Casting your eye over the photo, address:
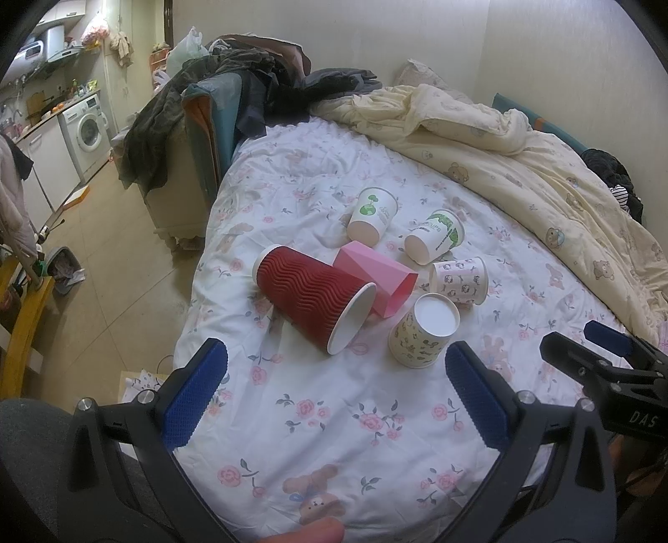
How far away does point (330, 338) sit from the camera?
0.235 meters

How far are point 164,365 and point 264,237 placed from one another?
0.710m

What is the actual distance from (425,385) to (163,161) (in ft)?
2.858

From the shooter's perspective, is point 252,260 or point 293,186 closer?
point 252,260

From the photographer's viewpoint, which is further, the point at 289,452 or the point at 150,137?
the point at 150,137

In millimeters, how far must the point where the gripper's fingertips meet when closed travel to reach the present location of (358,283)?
120

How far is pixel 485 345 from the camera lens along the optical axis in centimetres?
29.6

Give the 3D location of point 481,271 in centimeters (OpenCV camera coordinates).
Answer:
(19.0, 0.5, 29.9)

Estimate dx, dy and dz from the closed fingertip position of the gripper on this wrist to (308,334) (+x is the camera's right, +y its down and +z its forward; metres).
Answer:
(-0.028, 0.034, 0.129)

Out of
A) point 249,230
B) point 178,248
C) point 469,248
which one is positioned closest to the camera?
point 249,230

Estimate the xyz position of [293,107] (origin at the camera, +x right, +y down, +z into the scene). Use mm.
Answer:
(-165, -628, 860)

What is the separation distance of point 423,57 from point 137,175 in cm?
173.8

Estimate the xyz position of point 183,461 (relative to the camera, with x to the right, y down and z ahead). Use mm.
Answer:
(-139, 176, 152)

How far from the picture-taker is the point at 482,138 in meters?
0.529

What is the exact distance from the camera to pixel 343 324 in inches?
11.60

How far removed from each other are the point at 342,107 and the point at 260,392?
87.0cm

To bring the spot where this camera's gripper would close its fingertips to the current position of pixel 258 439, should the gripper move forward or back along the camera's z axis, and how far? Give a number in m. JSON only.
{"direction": "forward", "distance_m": 0.057}

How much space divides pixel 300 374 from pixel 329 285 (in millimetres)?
101

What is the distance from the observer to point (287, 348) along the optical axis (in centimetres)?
27.4

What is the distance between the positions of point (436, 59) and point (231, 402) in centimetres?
198.3

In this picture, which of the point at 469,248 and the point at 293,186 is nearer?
the point at 469,248

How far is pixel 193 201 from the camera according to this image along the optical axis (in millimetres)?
771

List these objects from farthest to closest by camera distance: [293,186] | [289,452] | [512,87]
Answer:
1. [512,87]
2. [293,186]
3. [289,452]

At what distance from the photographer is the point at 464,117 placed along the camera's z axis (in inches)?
20.31

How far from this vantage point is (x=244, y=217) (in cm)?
38.3

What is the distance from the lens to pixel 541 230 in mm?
431

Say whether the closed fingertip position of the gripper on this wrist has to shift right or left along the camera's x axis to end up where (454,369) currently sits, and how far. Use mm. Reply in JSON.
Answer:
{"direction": "right", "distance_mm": 51}
